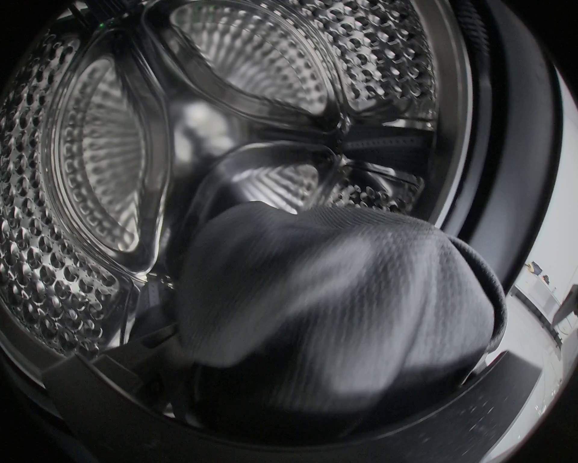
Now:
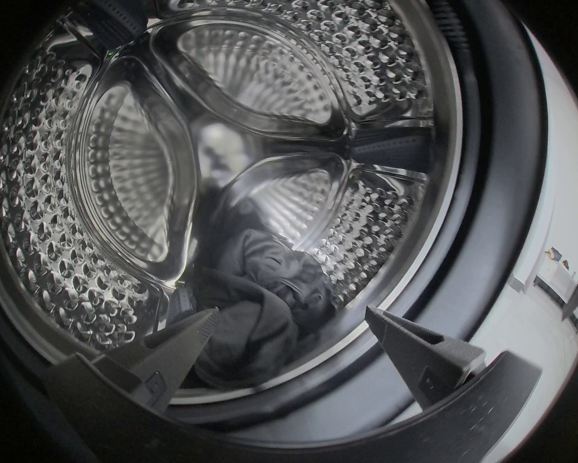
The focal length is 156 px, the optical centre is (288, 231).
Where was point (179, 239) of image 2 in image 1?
[150, 227]
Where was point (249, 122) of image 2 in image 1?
[237, 104]
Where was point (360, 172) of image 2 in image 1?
[350, 169]
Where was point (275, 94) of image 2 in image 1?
[269, 79]
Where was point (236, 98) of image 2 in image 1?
[227, 79]
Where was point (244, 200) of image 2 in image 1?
[224, 188]
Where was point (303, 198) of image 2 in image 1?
[288, 191]
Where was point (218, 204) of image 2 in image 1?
[195, 190]
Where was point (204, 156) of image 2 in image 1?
[183, 137]
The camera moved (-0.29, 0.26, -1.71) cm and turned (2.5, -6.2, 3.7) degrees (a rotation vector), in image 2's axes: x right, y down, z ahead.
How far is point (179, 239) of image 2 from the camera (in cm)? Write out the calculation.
In image 1: (150, 227)
Lens distortion: too large to triangulate
Depth by eye ≈ 21.3 cm
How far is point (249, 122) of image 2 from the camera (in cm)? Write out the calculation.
In image 1: (237, 104)
Lens distortion: too large to triangulate
Depth by eye ≈ 18.1 cm
